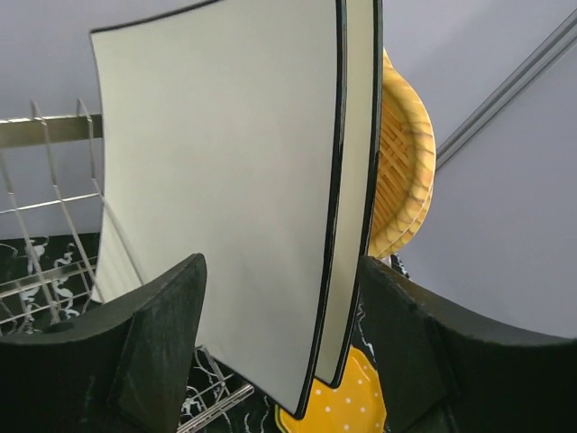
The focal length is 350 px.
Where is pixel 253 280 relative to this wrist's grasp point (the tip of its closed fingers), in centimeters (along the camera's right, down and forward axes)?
(-1.8, 1.4, 4.4)

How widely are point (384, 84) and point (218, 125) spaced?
0.10m

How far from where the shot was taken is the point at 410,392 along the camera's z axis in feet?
0.30

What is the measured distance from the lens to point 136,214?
0.868ft

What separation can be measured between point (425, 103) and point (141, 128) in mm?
544

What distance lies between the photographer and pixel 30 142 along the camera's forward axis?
0.28 metres

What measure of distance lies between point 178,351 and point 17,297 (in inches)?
21.46

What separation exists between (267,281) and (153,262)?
0.11 m

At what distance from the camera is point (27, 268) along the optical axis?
53.8cm

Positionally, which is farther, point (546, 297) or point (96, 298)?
point (546, 297)

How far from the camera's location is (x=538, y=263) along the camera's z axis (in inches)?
25.54

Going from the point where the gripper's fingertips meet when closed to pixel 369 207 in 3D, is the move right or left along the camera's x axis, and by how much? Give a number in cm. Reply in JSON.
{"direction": "right", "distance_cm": 4.0}

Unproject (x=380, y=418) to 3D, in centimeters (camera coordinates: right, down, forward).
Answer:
(15.4, 33.7, 59.3)

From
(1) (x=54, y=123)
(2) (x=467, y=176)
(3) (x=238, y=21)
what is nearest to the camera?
(3) (x=238, y=21)

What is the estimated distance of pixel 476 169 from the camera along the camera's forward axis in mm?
739

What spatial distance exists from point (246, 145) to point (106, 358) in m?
0.14

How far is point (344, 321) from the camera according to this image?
0.18 m

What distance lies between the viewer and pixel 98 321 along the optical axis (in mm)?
77

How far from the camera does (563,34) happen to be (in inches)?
23.15

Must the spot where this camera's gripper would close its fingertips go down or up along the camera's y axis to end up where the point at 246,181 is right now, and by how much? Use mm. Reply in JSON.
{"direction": "up", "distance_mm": 40}

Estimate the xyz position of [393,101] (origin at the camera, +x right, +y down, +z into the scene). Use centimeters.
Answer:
(5.6, -6.4, 18.9)

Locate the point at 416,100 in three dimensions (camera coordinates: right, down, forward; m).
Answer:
(0.066, -0.062, 0.182)

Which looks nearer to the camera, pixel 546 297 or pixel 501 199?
pixel 546 297

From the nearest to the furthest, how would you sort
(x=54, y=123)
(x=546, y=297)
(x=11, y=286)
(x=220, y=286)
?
1. (x=220, y=286)
2. (x=54, y=123)
3. (x=11, y=286)
4. (x=546, y=297)

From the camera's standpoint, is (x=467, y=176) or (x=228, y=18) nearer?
(x=228, y=18)

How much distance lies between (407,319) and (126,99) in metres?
0.25

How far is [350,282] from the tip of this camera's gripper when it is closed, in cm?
4.4
